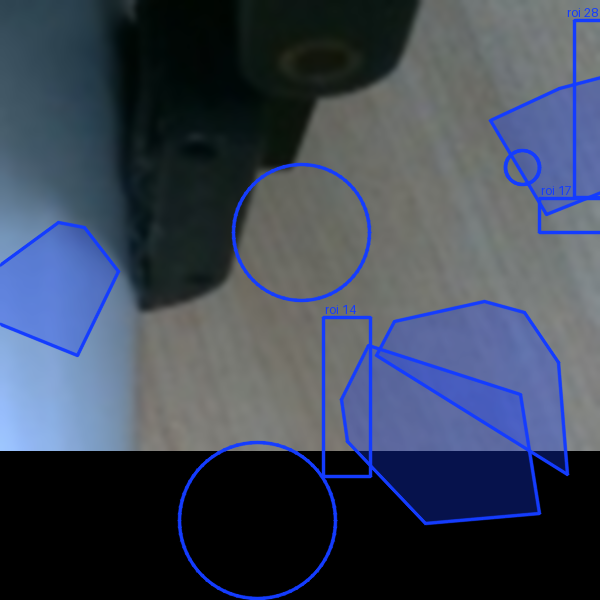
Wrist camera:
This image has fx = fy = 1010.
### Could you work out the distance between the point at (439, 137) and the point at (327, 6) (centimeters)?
Around 5.6 centimeters

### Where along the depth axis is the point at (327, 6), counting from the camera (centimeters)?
Around 6.7 centimeters

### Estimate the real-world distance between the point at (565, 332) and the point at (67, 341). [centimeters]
Around 6.5 centimeters

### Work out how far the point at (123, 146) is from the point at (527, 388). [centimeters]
Around 6.0 centimeters

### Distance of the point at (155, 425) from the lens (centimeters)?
Around 11.3 centimeters

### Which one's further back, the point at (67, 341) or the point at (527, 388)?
The point at (527, 388)

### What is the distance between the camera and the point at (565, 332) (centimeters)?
Around 12.5 centimeters

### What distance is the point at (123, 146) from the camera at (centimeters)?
Around 8.9 centimeters

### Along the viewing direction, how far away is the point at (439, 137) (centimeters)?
Around 12.1 centimeters

